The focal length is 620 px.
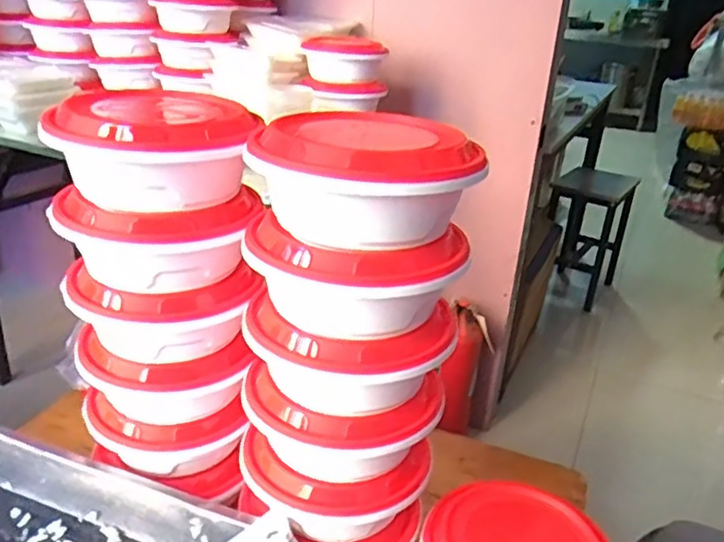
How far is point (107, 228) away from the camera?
462 mm

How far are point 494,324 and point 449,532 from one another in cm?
95.0

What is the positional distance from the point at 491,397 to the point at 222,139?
126.5 centimetres

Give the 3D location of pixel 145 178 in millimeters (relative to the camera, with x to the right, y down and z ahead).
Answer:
(-158, -67, 454)

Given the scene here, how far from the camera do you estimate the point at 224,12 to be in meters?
1.316

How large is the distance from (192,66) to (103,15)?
281 mm

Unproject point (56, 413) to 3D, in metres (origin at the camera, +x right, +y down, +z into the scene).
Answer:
(-0.436, 0.204, 0.887)

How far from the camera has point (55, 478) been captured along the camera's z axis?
0.576 metres

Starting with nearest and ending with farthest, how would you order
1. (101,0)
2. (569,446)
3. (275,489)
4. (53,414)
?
(275,489)
(53,414)
(101,0)
(569,446)

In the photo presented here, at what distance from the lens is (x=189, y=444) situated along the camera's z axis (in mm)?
557

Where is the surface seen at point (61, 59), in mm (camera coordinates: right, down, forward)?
(-705, -496, 1461)

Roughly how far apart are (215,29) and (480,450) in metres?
1.000

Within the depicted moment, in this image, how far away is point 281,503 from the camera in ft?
1.648

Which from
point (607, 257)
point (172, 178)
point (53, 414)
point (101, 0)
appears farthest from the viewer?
point (607, 257)

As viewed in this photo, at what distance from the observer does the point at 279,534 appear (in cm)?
51.0

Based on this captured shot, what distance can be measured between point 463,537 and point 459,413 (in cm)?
106.4

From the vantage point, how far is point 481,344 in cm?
145.6

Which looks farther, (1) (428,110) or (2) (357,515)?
(1) (428,110)

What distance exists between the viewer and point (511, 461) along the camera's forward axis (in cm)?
84.1

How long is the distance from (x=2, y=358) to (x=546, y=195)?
1.870 meters

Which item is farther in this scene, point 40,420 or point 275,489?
point 40,420

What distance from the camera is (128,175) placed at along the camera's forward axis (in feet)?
1.497

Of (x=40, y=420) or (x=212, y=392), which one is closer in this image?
(x=212, y=392)
